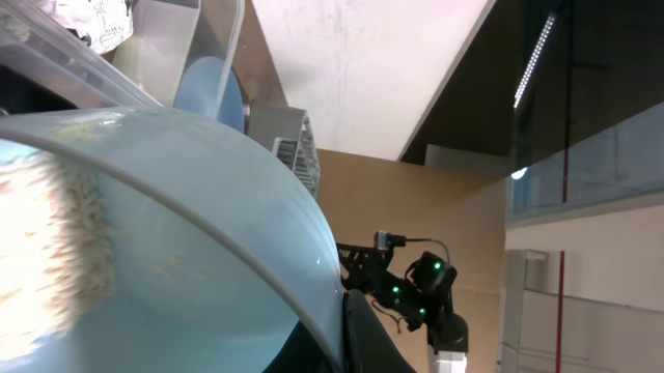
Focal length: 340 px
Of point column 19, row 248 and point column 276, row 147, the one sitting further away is point column 276, row 147.
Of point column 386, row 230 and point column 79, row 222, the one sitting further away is point column 386, row 230.
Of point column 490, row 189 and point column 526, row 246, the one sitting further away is point column 526, row 246.
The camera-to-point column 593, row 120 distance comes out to 172.5 centimetres.
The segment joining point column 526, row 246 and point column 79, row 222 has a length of 278.2 centimetres.
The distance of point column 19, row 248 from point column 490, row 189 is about 129.7 centimetres.
